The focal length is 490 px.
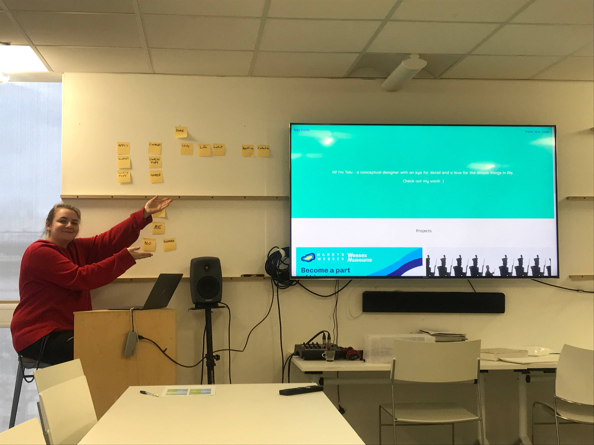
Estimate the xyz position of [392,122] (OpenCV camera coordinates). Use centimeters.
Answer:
(74, -78, 381)

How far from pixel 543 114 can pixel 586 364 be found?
6.61 feet

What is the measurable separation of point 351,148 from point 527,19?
136cm

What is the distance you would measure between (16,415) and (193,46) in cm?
292

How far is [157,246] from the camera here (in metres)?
3.59

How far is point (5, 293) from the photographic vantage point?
3.63m

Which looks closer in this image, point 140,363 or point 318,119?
point 140,363

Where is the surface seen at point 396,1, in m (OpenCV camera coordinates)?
(0.54, -1.20, 2.66)

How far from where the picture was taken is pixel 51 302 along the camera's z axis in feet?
10.2

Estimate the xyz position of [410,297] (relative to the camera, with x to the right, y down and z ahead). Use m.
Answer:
(0.85, 0.56, 3.69)

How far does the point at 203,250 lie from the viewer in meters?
3.62

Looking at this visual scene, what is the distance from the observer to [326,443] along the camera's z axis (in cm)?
148

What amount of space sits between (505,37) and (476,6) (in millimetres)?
520

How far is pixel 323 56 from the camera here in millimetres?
3416

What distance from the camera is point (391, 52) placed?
3373mm

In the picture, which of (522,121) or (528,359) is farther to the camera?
(522,121)

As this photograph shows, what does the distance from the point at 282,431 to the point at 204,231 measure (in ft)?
7.23

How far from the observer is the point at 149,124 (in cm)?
365

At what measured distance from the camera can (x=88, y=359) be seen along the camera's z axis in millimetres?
2904

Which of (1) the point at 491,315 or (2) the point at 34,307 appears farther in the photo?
(1) the point at 491,315

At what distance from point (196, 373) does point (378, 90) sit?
2.55 meters
